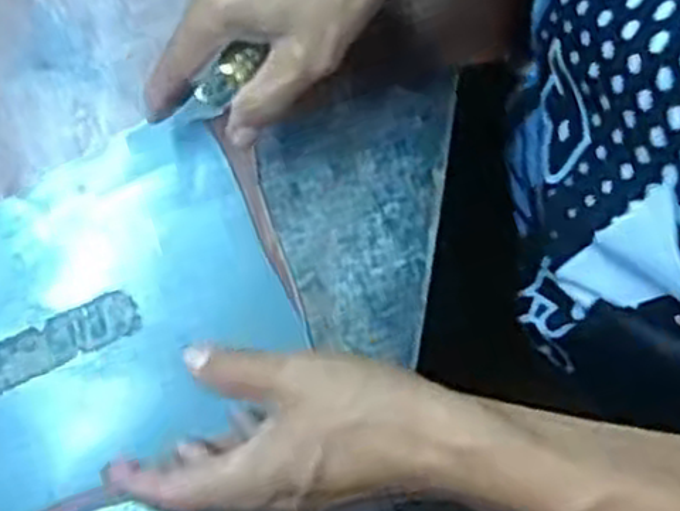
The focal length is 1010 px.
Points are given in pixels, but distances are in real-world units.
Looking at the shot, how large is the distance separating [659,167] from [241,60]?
0.662ft

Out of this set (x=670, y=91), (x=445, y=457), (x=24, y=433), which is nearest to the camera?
(x=670, y=91)

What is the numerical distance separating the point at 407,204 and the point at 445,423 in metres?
0.158

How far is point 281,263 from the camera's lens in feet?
1.683

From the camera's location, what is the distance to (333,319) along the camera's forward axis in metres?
0.512

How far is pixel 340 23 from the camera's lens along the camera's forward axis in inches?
17.24

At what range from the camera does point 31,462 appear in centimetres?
50.5

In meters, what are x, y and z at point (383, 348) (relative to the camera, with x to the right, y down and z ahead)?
(0.021, 0.046, 0.511)

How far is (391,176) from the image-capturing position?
0.524 metres

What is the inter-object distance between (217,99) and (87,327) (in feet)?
0.456

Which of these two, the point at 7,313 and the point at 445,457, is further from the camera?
the point at 7,313

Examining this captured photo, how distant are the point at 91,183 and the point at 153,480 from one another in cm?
17.3

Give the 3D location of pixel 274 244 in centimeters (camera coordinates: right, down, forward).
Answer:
(-3.4, -0.6, 51.3)

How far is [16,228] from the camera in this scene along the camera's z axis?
52.0cm

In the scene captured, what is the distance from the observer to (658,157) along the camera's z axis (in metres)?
0.353

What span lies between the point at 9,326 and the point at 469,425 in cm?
25.4

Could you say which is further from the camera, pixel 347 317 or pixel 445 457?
pixel 347 317

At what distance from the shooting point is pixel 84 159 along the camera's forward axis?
1.735 ft

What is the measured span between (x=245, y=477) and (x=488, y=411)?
0.323 feet

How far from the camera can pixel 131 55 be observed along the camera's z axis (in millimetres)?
537

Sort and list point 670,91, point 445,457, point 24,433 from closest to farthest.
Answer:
1. point 670,91
2. point 445,457
3. point 24,433

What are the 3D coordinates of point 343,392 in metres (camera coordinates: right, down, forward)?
(0.001, 0.054, 0.407)
